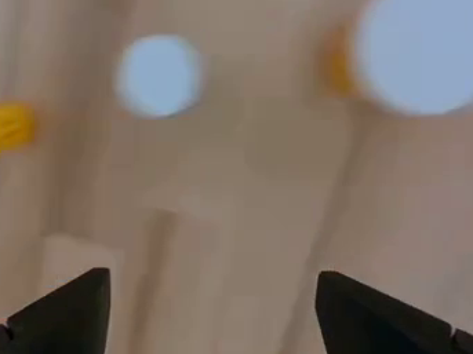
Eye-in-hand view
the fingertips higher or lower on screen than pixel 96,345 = higher
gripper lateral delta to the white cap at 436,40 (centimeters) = right: 6.7
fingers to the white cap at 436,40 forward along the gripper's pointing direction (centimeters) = 4.7
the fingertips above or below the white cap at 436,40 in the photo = below
